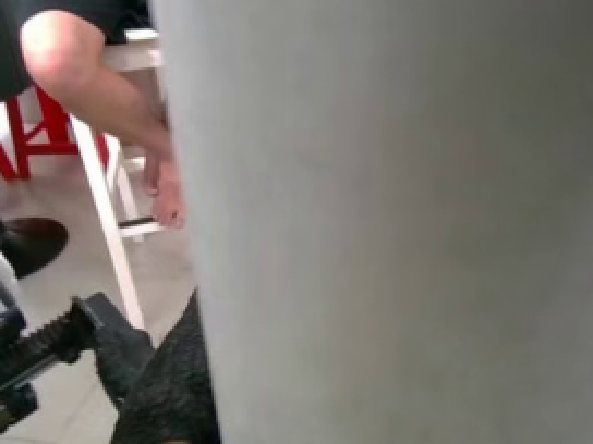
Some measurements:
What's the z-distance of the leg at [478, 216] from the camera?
roughly 0.035 meters

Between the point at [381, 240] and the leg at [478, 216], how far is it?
roughly 0.006 meters

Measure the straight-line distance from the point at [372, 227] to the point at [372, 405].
roughly 0.015 meters

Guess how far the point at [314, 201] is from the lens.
roughly 0.037 meters

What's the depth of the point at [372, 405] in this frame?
roughly 0.043 meters

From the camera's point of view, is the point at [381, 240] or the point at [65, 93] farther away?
the point at [65, 93]

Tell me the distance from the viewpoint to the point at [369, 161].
roughly 0.034 meters

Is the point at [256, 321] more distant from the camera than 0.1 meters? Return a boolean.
false

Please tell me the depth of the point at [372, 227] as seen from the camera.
roughly 0.037 meters

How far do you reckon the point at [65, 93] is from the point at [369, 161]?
roughly 1.075 meters

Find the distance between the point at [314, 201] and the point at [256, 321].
roughly 0.012 meters

